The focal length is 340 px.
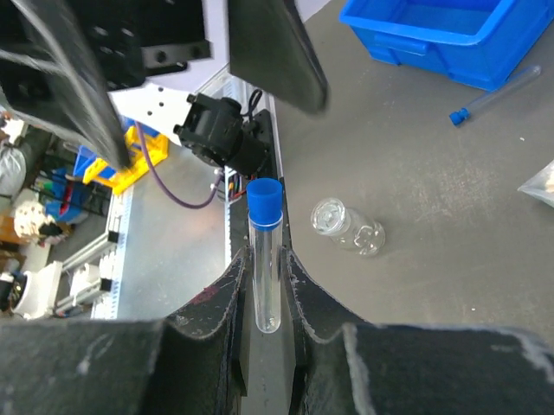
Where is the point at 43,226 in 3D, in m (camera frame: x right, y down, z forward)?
(-2.336, 0.157, 3.362)

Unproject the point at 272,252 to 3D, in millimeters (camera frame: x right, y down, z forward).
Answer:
(-2, 16, 129)

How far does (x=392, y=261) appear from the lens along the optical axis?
368mm

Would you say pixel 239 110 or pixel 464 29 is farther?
pixel 239 110

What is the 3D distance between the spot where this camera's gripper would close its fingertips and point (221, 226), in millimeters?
439

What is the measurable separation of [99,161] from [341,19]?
0.66 meters

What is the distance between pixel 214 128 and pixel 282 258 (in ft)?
1.17

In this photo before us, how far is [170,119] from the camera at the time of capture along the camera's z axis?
17.69 inches

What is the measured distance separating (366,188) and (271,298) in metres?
0.31

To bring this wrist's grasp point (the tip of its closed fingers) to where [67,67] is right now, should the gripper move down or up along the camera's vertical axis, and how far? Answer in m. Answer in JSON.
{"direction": "up", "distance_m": 0.062}

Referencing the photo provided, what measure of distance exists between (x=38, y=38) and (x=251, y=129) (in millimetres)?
478

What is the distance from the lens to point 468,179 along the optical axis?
1.124 feet

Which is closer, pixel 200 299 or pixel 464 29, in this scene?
pixel 200 299

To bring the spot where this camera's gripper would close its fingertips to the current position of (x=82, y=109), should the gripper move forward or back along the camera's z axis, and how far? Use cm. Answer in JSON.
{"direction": "back", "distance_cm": 4.1}

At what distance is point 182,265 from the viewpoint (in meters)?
0.61

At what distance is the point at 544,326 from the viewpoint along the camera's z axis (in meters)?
0.27

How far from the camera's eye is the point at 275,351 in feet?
1.39

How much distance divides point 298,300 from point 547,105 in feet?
1.18

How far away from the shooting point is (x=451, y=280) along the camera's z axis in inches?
12.73

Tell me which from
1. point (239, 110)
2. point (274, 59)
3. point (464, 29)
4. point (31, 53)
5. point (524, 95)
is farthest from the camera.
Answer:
point (239, 110)

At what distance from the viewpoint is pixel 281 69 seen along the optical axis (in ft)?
0.49

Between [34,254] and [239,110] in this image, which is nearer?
[239,110]

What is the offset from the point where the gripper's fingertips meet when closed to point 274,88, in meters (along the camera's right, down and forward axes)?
(0.003, -0.077, 0.009)

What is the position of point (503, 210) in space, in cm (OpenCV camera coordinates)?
(21.1, 0.0, 31.3)

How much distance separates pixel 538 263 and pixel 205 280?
1.448 feet

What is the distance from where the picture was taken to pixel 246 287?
10.1 cm

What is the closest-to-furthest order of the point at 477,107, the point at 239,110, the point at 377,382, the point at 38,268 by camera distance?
the point at 377,382 < the point at 477,107 < the point at 239,110 < the point at 38,268
